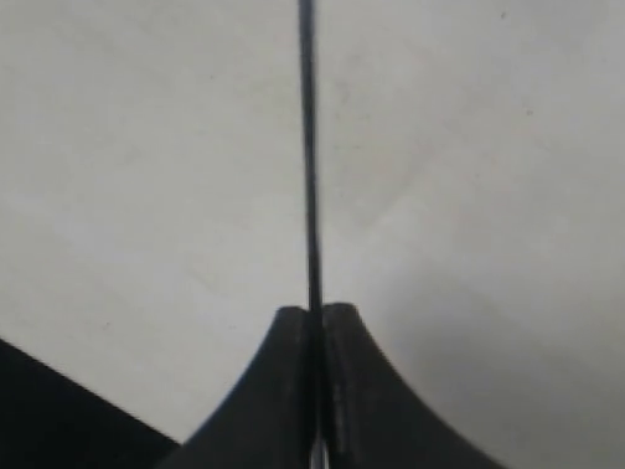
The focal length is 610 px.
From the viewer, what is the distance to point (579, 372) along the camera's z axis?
163 mm

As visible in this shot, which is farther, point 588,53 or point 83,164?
point 83,164

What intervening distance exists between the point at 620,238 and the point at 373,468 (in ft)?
0.34

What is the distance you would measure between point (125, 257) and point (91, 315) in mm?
23

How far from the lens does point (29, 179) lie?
157 mm

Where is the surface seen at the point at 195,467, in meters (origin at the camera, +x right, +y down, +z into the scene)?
(-0.013, 0.025, 0.070)

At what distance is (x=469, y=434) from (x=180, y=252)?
0.313 feet

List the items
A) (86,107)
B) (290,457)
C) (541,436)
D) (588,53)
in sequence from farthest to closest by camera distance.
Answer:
(541,436), (86,107), (588,53), (290,457)

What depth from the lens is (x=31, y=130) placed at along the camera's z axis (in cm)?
15.1

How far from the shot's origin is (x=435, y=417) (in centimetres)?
8.0

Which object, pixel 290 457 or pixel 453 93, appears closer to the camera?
pixel 290 457

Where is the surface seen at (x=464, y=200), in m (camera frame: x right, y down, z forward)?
(0.036, -0.008, 0.145)

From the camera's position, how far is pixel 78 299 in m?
0.17

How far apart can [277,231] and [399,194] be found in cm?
3.2

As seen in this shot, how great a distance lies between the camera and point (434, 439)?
7.4cm

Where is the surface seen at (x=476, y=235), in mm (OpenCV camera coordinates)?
(40, 0, 148)

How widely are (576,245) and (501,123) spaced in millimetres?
36

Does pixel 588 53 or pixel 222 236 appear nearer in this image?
pixel 588 53

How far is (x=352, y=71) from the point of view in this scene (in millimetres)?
134

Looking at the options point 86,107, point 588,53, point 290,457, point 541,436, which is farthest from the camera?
point 541,436

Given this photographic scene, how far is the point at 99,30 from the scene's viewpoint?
137mm

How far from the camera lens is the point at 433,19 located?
4.98 inches

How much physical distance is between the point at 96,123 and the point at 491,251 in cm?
10.1
